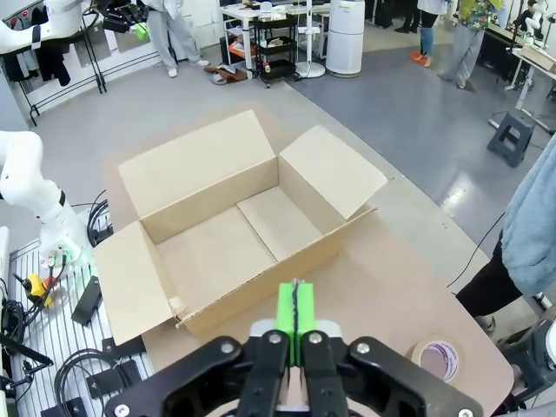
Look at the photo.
In terms of distance from the camera, by what margin does the point at (423, 43) exceed the point at (176, 244)? Answer: About 2.585 m
In terms of distance from the camera, by what margin does the point at (80, 79) exceed the point at (166, 340)? Answer: About 2.549 m
In terms of distance from the camera, by what margin does the point at (448, 194) exceed the point at (162, 315)? Answer: About 1.504 m
Camera distance of the point at (328, 282)? Answer: About 0.618 m
Find the distance between the point at (423, 43) and the point at (162, 315). Answer: About 4.232 m
